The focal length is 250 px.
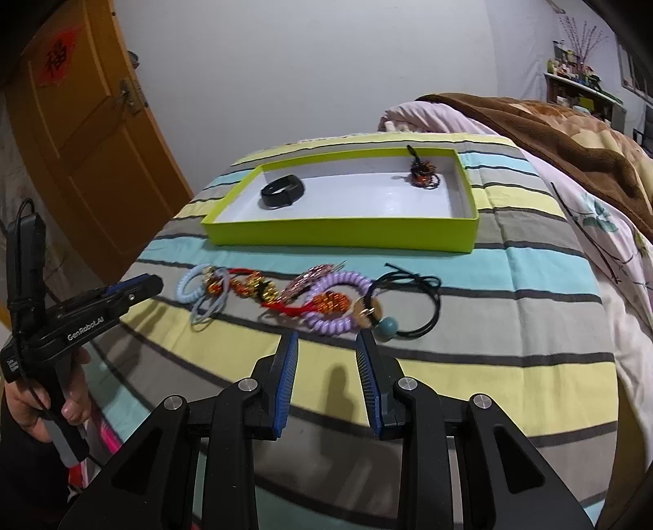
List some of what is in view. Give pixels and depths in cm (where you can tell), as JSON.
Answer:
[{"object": "teal bead", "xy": [388, 323], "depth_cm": 15.3}, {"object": "purple spiral tie", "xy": [347, 281]}]

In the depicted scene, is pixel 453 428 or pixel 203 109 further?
pixel 203 109

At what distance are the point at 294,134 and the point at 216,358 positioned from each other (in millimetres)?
1324

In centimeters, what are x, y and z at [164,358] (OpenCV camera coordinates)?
(-14.5, 7.7, 18.5)

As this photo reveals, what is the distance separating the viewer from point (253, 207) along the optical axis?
0.321 meters

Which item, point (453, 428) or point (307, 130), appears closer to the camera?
point (453, 428)

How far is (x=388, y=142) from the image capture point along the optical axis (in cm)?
37.8

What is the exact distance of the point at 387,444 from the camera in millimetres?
109

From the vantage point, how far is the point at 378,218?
0.607 ft

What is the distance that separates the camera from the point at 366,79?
3.380ft

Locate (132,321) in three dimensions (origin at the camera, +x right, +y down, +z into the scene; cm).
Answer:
(-23.0, 5.7, 23.2)

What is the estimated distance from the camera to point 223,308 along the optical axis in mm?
211

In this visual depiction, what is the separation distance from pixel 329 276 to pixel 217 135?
4.384ft

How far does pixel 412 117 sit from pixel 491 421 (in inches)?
28.23

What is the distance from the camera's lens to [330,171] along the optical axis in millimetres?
325

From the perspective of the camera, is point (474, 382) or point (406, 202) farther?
point (406, 202)

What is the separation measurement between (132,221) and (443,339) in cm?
140.9

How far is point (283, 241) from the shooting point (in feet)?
0.783
